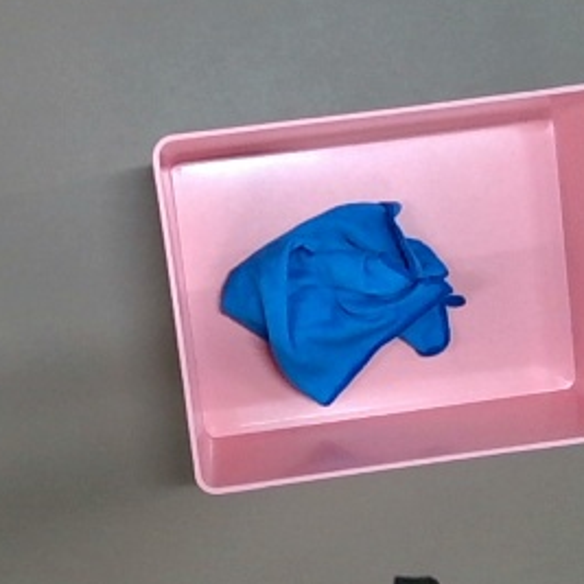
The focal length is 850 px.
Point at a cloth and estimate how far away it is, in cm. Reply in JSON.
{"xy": [342, 285], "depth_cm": 63.6}
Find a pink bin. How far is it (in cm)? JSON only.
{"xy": [517, 184], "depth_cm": 65.9}
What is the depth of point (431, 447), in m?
0.620
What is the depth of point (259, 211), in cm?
65.6
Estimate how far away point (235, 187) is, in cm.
65.4
